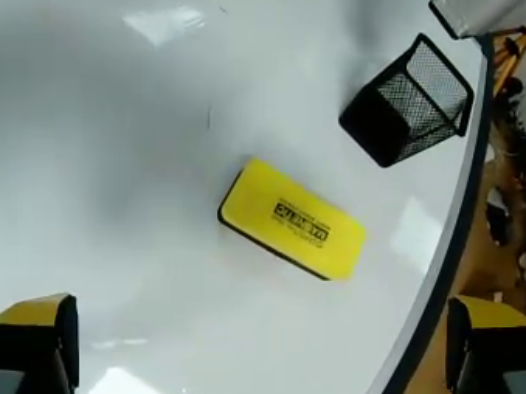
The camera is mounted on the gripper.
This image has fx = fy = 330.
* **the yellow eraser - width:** 1.9 inches
